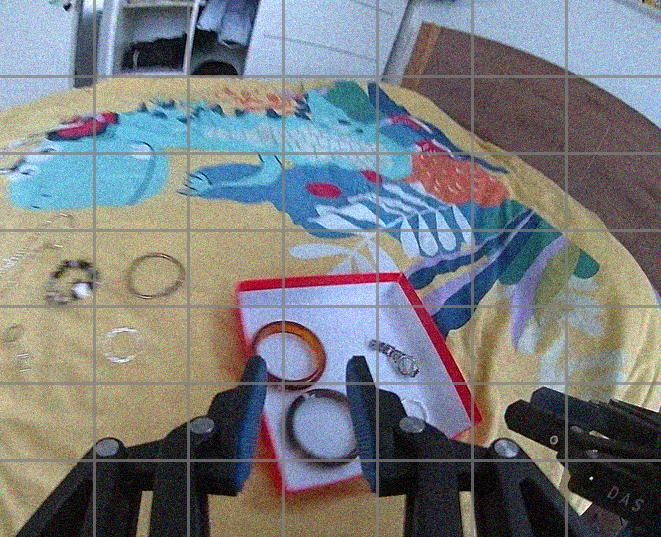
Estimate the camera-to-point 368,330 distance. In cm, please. 36.1 cm
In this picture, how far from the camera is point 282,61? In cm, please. 131.1 cm
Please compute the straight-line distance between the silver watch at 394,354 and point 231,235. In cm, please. 25.4 cm
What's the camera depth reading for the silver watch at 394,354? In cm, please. 34.3 cm
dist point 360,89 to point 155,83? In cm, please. 71.3 cm
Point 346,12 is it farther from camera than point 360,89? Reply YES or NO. YES
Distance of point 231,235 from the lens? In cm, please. 40.7 cm
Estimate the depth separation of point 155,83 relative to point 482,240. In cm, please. 27.0 cm
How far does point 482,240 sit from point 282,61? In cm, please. 131.2 cm
